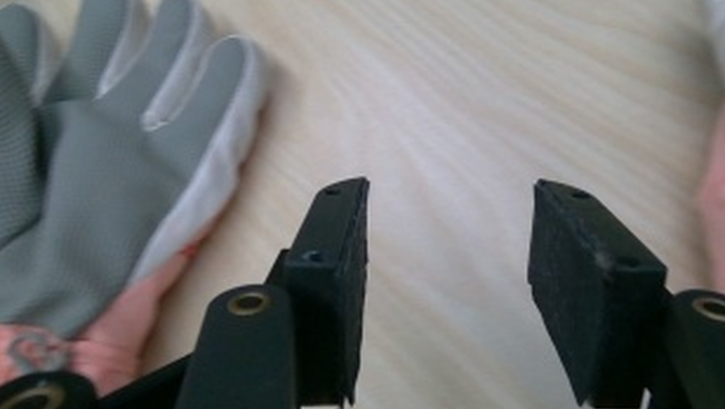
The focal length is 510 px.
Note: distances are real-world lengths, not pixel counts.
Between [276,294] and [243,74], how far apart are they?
0.145 metres

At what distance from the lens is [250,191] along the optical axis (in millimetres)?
201

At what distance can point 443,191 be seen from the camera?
0.189 m

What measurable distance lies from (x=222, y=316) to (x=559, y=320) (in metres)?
0.054

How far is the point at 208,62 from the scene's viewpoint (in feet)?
0.676

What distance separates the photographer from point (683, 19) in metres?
0.206

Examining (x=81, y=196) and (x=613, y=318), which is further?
(x=81, y=196)

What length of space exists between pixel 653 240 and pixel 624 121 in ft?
0.163

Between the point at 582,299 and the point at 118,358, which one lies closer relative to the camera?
the point at 582,299

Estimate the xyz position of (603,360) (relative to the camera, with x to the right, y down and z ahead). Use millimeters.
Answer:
(35, 22, 72)

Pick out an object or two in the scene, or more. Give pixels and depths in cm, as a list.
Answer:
- glove (52, 217): 16.8 cm

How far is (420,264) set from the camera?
0.179m

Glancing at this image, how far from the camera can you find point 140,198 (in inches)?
7.11

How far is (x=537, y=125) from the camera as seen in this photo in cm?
19.5

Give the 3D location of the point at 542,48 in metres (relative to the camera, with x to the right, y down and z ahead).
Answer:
(0.077, -0.067, 0.210)

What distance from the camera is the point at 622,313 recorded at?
0.069 metres

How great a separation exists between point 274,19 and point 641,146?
0.552ft
